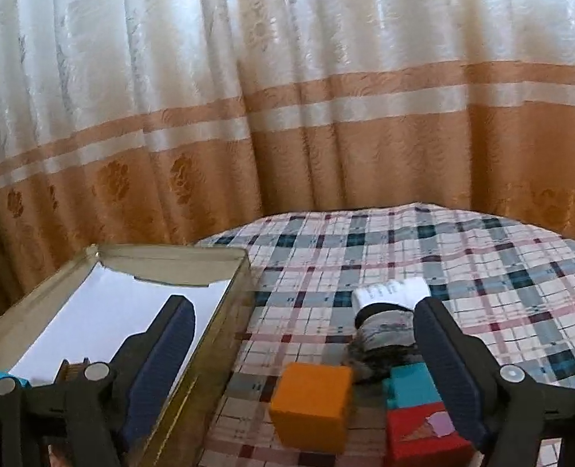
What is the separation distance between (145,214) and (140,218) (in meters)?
0.013

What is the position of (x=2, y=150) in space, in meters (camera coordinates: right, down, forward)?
(-0.749, -0.196, 0.678)

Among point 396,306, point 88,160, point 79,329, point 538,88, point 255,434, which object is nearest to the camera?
point 255,434

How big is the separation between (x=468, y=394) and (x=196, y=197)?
579 mm

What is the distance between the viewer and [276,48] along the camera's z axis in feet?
1.490

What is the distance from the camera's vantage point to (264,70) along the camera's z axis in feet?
1.561

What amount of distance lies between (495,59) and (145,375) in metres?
0.516

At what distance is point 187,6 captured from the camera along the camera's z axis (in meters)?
0.484

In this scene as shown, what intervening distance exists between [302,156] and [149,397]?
18.34 inches

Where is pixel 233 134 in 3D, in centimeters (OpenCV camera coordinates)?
(-8.4, -15.0, 52.0)

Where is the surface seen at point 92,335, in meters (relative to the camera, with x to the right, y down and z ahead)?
(-0.178, 0.096, 0.278)

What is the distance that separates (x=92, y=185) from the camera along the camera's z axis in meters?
0.614

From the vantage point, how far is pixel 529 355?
19.5 centimetres

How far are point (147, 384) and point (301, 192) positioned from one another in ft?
1.555

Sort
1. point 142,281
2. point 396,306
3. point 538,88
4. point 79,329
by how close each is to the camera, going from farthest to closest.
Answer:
point 538,88, point 142,281, point 79,329, point 396,306

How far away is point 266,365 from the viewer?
0.828 feet

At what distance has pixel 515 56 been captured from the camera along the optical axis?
364 mm

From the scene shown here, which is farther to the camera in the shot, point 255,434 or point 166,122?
point 166,122

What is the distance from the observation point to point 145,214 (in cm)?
69.2

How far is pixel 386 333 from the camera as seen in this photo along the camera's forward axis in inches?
7.68

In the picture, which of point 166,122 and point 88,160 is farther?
point 88,160

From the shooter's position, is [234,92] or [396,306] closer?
[396,306]

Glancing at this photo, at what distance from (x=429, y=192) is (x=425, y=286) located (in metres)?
0.248
